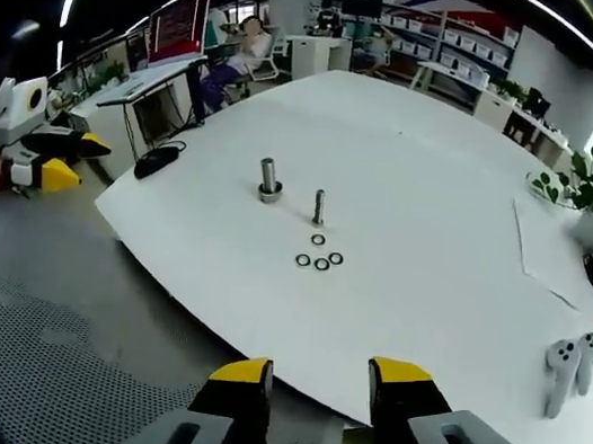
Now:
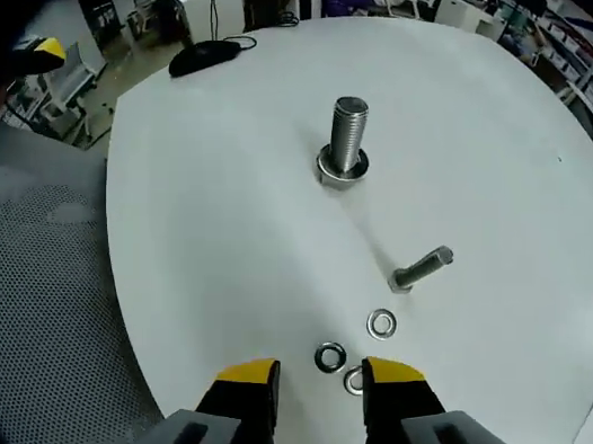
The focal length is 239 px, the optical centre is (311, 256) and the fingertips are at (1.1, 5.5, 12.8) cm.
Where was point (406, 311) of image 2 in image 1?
[326, 232]
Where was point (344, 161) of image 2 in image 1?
[271, 187]
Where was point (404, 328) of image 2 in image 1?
[329, 238]
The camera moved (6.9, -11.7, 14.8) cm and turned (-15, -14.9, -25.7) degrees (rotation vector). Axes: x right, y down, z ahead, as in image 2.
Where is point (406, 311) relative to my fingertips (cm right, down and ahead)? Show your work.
Match in image 1: (326, 232)
Lens distortion: small
Corrected for the turn = (326, 232) rotated by (15, 14.9, 25.7) degrees = (417, 189)
Shift in y = 189 - 311 = -122 px
Pixels from centre = 189 - 256 = -67 px
Depth = (focal length × move down - pixels from centre × move ahead) / shift = (239 × (-11.7) - (-67) × 14.8) / (-122) = (-2796.3 - (-991.6)) / (-122) = -1804.7 / (-122) = 14.8 cm
Right of the camera ≈ 6.3 cm
Down from the camera ≈ 3.7 cm
From the fingertips = (right, down, depth) - fingertips = (6.3, 3.7, 14.8) - (1.1, 5.5, 12.8) = (5.2, -1.8, 2.0) cm
Would the fingertips close on that exact spot? no
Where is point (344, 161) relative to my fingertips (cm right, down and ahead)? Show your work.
Match in image 1: (271, 187)
Lens distortion: small
Corrected for the turn = (271, 187) rotated by (15, 14.9, 25.7) degrees = (385, 115)
Shift in y = 115 - 161 = -46 px
Pixels from centre = 115 - 256 = -141 px
Depth = (focal length × move down - pixels from centre × move ahead) / shift = (239 × (-11.7) - (-141) × 14.8) / (-46) = (-2796.3 - (-2086.8)) / (-46) = -709.5 / (-46) = 15.4 cm
Right of the camera ≈ 2.2 cm
Down from the camera ≈ -6.5 cm
From the fingertips = (right, down, depth) - fingertips = (2.2, -6.5, 15.4) - (1.1, 5.5, 12.8) = (1.1, -12.0, 2.6) cm
Would the fingertips close on that exact spot? no
